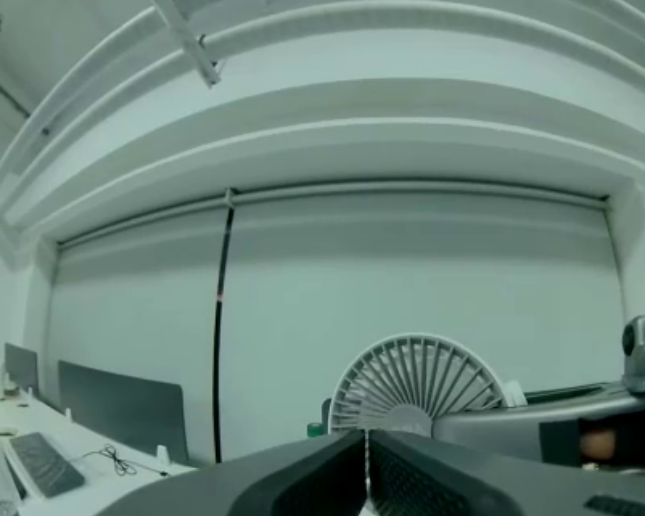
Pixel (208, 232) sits 1.121 m from the camera.
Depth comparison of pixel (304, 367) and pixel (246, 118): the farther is pixel (246, 118).
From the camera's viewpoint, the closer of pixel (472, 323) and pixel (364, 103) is pixel (472, 323).
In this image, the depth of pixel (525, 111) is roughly 0.723 m.
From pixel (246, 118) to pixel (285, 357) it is 0.969 m.
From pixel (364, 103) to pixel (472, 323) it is 0.909 m.
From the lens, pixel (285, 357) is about 0.832 m away.
